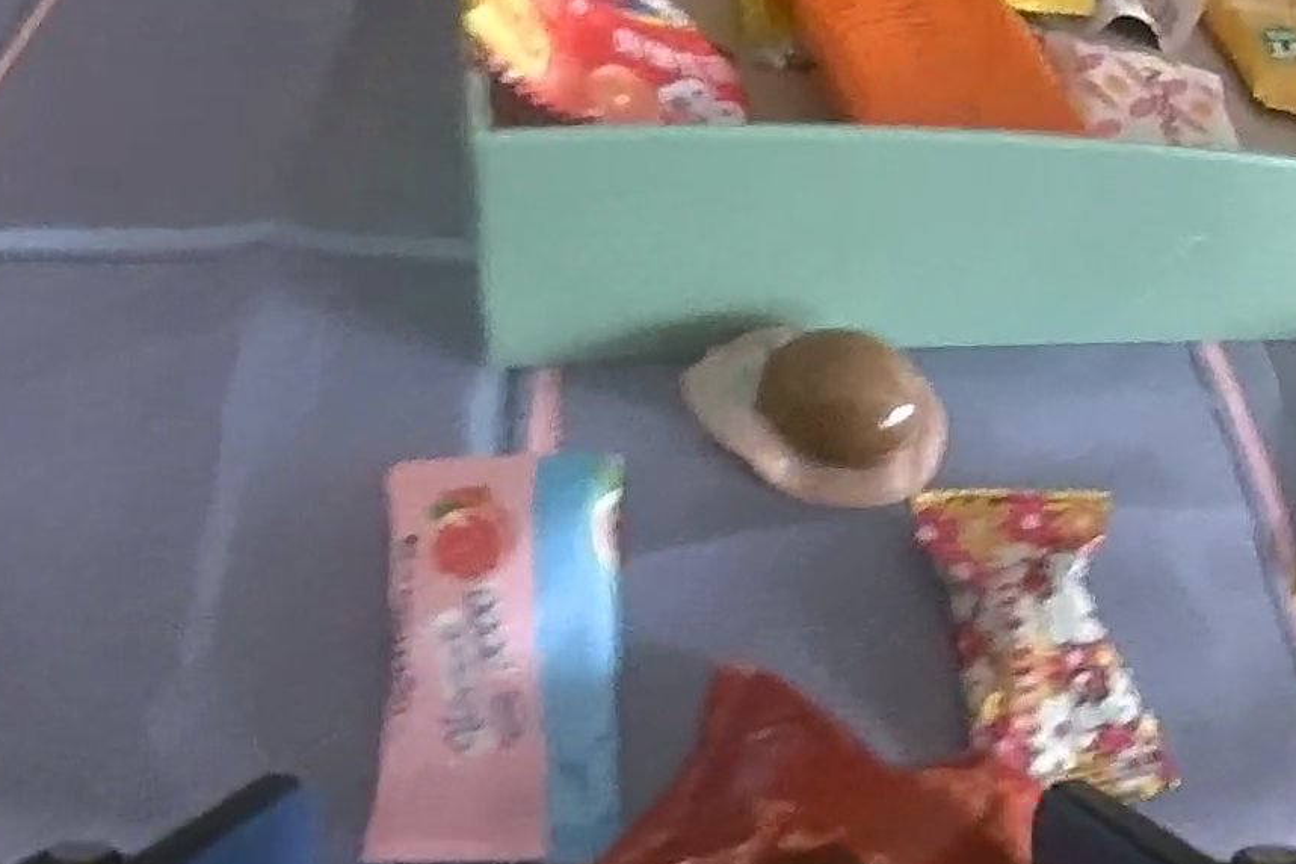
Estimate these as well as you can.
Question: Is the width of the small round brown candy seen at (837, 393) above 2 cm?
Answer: yes

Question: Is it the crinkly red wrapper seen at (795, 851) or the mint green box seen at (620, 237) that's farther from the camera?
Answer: The mint green box is the farther one.

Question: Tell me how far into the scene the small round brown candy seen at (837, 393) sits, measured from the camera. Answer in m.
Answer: 0.204 m, roughly.

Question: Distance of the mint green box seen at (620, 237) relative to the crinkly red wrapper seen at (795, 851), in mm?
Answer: About 107 mm apart.

